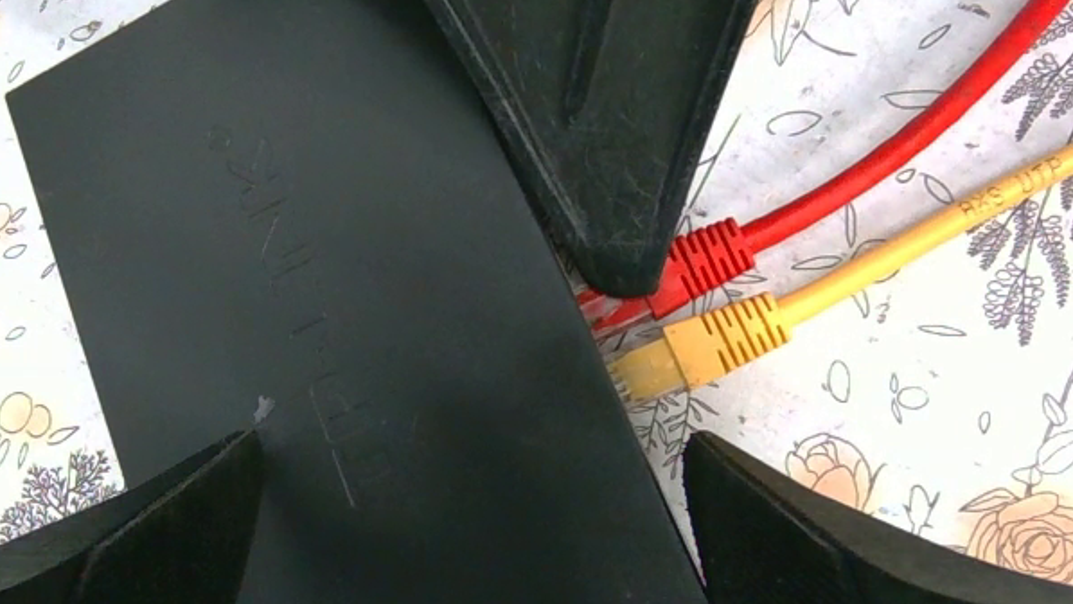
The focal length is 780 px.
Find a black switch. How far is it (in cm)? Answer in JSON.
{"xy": [335, 317], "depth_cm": 15.4}
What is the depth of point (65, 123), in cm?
17.2
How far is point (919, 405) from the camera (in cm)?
15.2
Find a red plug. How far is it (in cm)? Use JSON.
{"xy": [701, 254], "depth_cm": 15.3}
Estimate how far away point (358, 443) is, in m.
0.149
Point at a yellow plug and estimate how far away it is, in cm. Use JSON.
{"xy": [701, 344], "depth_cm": 15.1}
